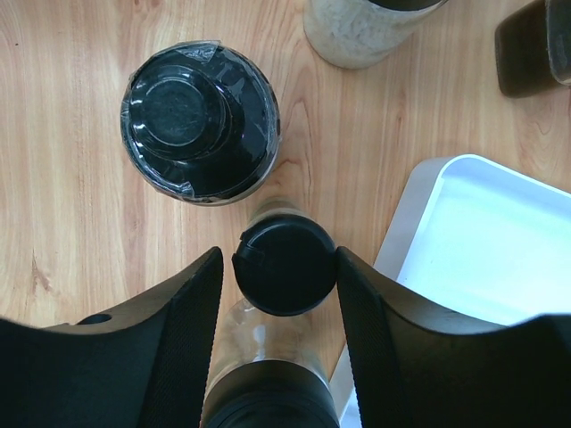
Camera-to-plastic-wrapped black cap at (198, 120) range? Round it. 9 cm
camera to the spot at pixel (86, 56) distance pls
Round it. 22 cm
Where along the depth axis is the spot at pixel (300, 195), counting from the camera? Round it. 23 cm
depth check: the spot at pixel (85, 22) beyond the spot at pixel (285, 375)? Reply YES or NO. YES
Depth to the spot at pixel (384, 185), please. Round it. 24 cm
